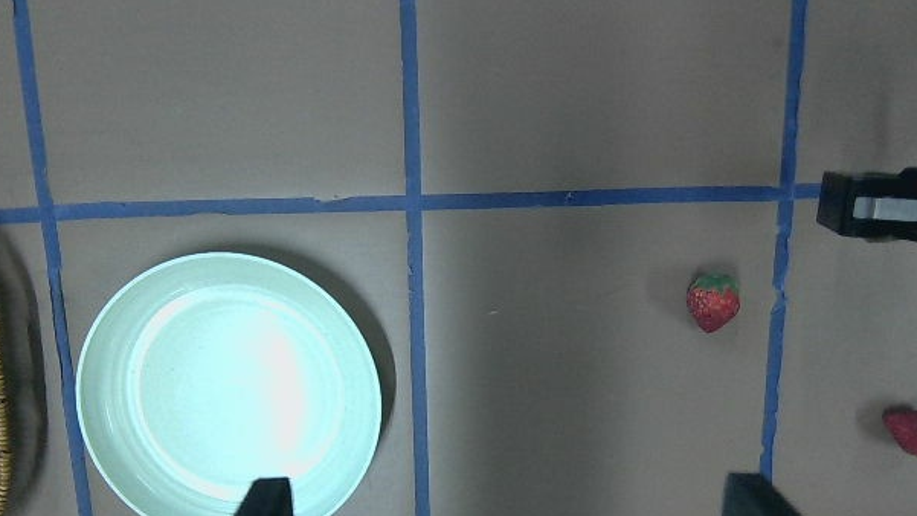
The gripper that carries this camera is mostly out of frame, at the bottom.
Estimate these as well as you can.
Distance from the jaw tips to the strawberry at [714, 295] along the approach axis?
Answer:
28.9 centimeters
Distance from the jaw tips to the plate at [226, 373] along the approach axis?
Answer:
30.7 centimeters
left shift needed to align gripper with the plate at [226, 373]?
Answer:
yes
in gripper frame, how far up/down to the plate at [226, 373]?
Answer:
down: 5.9 centimeters
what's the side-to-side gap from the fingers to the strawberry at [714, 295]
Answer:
right: 14.2 centimeters
